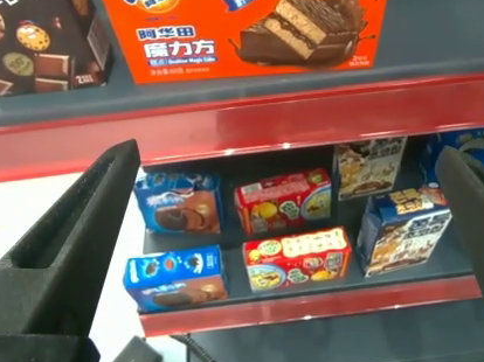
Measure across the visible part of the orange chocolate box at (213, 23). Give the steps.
Actual size ≈ 18.1 cm
Edges: (112, 23), (381, 23)
Size in the image = 381 − 112 = 269 px
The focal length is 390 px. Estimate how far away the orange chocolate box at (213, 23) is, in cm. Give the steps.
Distance from the camera = focal length × actual size / size in the image = 390 × 18.1 / 269 = 26.2 cm
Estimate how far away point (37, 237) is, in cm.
8.4
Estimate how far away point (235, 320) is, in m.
0.634
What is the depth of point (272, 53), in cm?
27.4
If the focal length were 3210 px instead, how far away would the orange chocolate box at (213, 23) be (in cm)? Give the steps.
Distance from the camera = focal length × actual size / size in the image = 3210 × 18.1 / 269 = 216.0 cm
